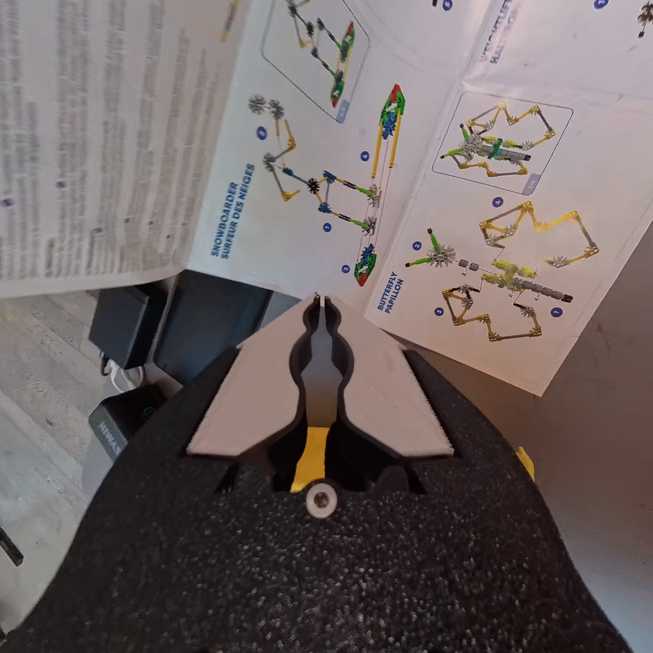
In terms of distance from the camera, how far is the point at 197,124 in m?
0.14

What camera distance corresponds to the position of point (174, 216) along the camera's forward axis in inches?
5.85

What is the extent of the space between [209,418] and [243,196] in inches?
6.19

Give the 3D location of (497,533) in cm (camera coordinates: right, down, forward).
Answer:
(3.2, 3.8, 5.1)

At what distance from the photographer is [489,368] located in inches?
8.37

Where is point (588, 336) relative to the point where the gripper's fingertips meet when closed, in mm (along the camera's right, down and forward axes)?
(181, 22, 37)

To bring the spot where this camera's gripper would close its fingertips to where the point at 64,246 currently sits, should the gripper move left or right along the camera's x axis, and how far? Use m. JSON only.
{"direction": "left", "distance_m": 0.100}

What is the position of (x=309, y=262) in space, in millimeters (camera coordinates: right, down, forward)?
(-14, -52, 222)

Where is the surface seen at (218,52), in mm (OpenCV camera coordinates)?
(-50, -127, 127)

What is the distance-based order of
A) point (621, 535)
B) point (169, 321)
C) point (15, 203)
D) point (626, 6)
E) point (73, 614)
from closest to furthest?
1. point (73, 614)
2. point (15, 203)
3. point (626, 6)
4. point (621, 535)
5. point (169, 321)

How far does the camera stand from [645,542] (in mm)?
192

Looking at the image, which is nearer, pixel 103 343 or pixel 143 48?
pixel 143 48

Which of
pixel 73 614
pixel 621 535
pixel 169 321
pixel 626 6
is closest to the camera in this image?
pixel 73 614

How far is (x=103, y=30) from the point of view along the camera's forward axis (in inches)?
3.46

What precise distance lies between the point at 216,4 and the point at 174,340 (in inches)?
11.30

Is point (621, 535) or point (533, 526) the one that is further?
point (621, 535)

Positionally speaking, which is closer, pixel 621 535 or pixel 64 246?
pixel 64 246

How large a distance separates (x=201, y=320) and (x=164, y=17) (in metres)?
0.24

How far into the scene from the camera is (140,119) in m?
0.11

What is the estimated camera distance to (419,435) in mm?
68

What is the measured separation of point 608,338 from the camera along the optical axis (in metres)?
0.18

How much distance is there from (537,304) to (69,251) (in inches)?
10.53

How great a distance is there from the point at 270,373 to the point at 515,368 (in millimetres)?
201

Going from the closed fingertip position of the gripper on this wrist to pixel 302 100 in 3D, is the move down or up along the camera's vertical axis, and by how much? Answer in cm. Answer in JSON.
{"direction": "up", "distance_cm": 12.8}

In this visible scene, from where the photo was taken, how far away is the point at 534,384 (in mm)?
204

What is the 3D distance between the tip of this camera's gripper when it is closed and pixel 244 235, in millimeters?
87
